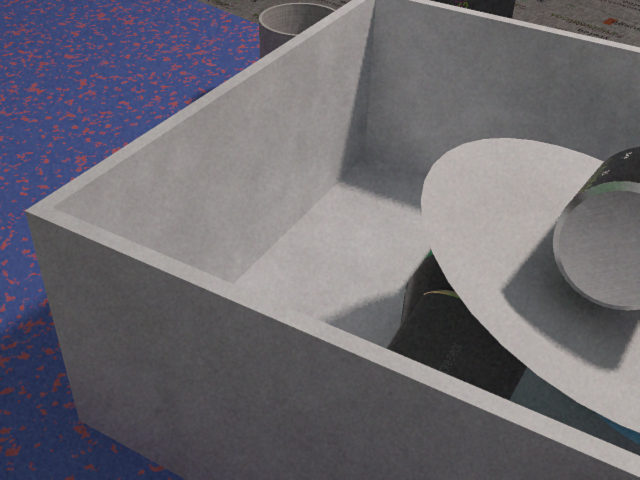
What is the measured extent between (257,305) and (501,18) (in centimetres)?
39.3

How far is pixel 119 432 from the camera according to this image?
1.581 ft

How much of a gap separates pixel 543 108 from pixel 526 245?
0.200 metres

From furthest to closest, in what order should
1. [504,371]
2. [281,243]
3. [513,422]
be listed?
[281,243] > [504,371] > [513,422]

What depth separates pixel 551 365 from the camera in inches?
15.63

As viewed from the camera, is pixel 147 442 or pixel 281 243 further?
pixel 281 243

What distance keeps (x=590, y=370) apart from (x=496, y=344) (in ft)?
0.174

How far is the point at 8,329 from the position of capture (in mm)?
567

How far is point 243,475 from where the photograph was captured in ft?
1.410

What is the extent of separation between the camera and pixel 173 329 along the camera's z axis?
386 mm

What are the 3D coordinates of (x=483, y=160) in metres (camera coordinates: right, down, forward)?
(0.111, -0.054, 0.518)

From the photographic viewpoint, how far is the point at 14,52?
3.099 feet

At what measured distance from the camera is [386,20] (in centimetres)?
67.4

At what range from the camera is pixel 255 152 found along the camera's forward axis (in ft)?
1.874

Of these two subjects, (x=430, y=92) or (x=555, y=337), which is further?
(x=430, y=92)

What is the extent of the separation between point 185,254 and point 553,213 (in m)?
0.257

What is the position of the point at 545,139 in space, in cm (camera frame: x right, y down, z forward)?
(19.4, -8.7, 65.7)

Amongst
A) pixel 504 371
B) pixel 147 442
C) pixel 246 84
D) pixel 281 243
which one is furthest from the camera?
pixel 281 243

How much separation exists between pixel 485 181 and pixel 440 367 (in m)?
0.152

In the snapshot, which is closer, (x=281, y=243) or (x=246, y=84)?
(x=246, y=84)

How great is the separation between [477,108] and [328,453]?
397mm

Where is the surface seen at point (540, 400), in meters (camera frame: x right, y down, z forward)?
(0.151, 0.110, 0.523)

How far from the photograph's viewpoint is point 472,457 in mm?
321
